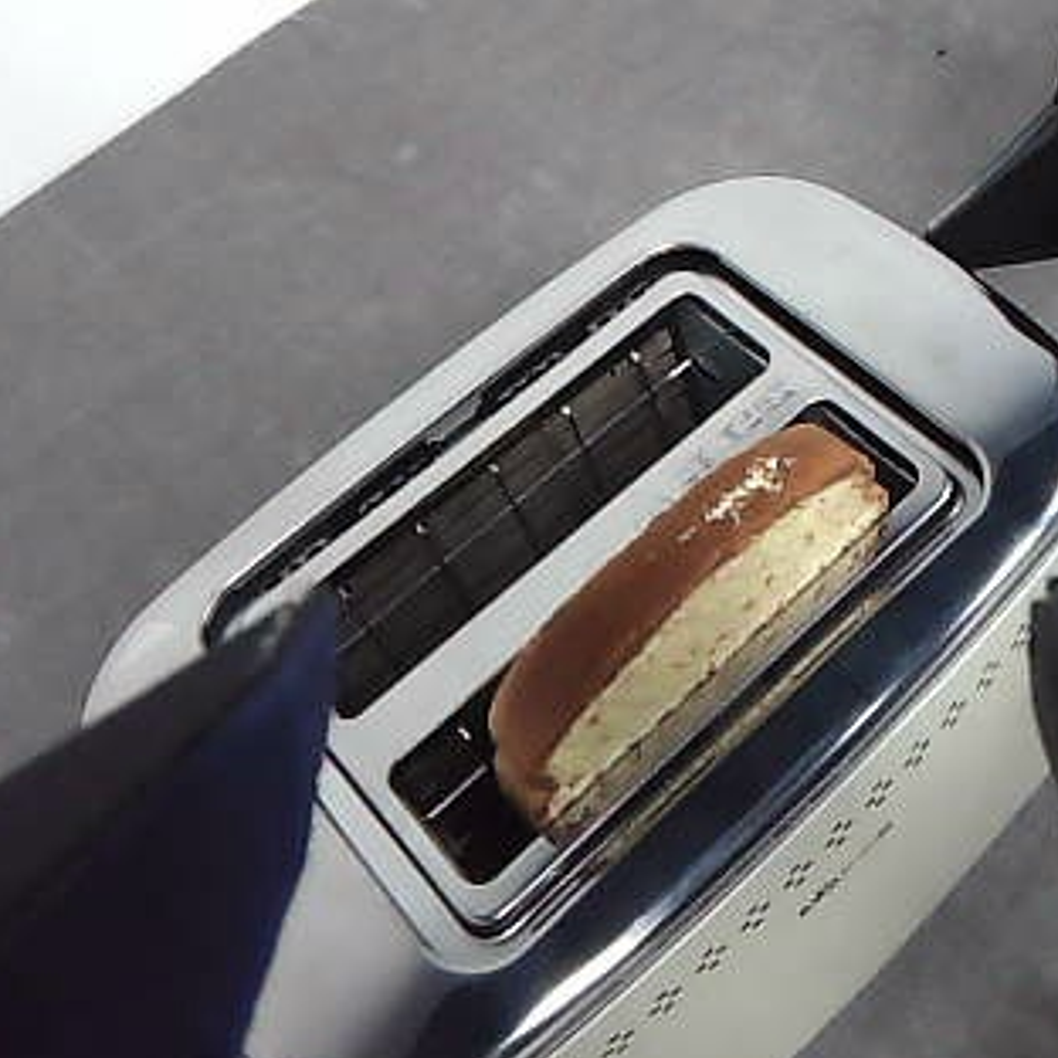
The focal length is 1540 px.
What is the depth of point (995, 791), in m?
0.446
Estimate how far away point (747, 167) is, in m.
0.685
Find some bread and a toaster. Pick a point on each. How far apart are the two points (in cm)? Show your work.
Bread: at (635, 652), depth ≈ 31.9 cm
Toaster: at (476, 974), depth ≈ 31.9 cm
Offset in the image plane ≈ 7.4 cm
Depth offset = 31.9 − 31.9 = 0.0 cm
Straight-line distance = √(offset in the image plane² + depth offset²) = √(7.4² + 0.0²) = 7.4 cm
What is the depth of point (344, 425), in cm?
63.4
